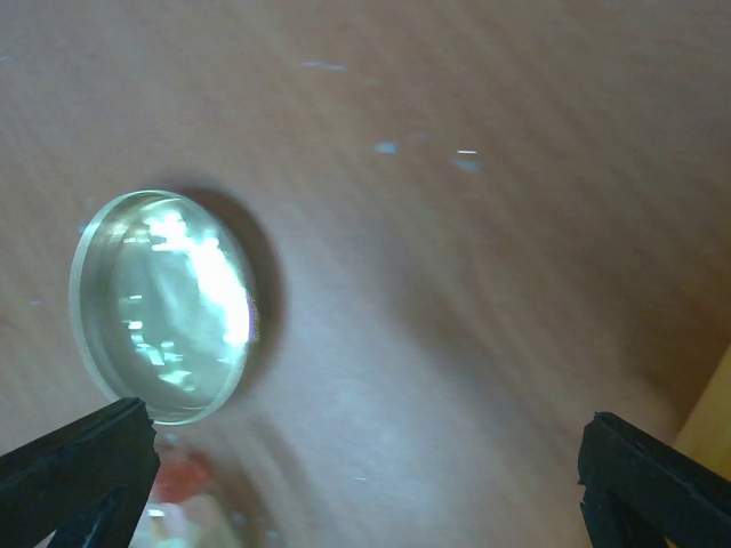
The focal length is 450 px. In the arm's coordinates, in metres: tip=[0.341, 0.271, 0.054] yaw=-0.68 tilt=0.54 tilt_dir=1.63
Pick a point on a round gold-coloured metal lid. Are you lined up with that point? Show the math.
Round gold-coloured metal lid: pixel (161, 285)
Going straight down, the gripper lands at: (424, 378)
Gap right in the image: about -0.105 m
Gap up in the image: about 0.025 m
Image right, in the arm's axes = (cos(yaw), sin(yaw)) = (cos(-0.68), sin(-0.68)) = (0.778, -0.629)
Image up, in the arm's axes = (-sin(yaw), cos(yaw)) = (0.629, 0.778)
Move = gap right * image right + gap up * image up = -0.105 * (0.778, -0.629) + 0.025 * (0.629, 0.778) = (-0.066, 0.085) m
Goal = tip + move = (0.341, 0.271) + (-0.066, 0.085) = (0.275, 0.356) m
Distance to move = sqrt((-0.066)^2 + 0.085^2) = 0.108 m
Lined up (within 0.02 m)? 0.108 >= 0.02, so no
